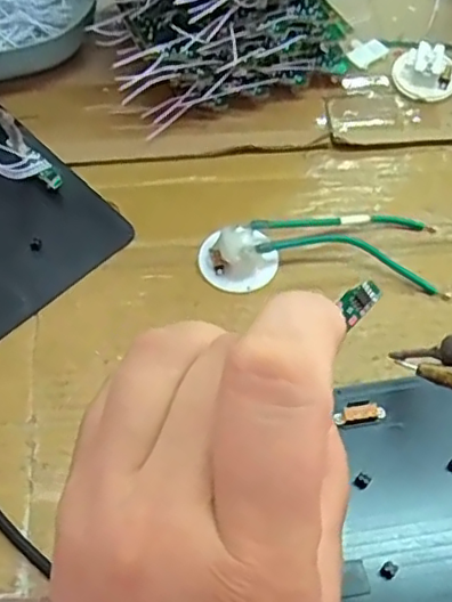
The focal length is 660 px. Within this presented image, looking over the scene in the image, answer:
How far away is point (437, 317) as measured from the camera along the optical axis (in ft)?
1.177

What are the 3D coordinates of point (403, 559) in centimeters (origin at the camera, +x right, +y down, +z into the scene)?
(7.7, 11.3, 28.1)

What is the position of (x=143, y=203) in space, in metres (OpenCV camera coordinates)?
(-0.048, -0.054, 0.390)

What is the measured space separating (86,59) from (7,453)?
0.859 feet

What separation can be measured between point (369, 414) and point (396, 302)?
0.074 meters

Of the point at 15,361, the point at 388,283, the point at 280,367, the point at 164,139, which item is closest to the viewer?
the point at 280,367

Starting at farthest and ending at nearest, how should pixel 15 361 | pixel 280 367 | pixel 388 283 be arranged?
pixel 388 283 → pixel 15 361 → pixel 280 367

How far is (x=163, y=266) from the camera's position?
0.369m

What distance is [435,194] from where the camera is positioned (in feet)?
1.327

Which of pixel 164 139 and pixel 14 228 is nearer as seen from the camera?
pixel 14 228

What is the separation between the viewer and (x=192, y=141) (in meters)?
0.413

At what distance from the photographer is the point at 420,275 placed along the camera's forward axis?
0.370 metres

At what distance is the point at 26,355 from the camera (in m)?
0.332

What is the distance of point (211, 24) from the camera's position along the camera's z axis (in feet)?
1.222

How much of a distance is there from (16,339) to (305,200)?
182 millimetres

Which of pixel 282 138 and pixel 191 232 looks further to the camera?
pixel 282 138

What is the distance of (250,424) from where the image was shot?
11.5 centimetres

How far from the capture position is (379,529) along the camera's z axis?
11.32 inches

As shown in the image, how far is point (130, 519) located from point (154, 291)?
0.792 feet

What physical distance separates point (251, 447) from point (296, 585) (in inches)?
1.16

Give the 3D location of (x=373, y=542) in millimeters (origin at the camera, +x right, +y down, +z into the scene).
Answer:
(65, 106, 284)

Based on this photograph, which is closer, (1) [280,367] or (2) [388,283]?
(1) [280,367]

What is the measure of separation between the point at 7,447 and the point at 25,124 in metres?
0.206
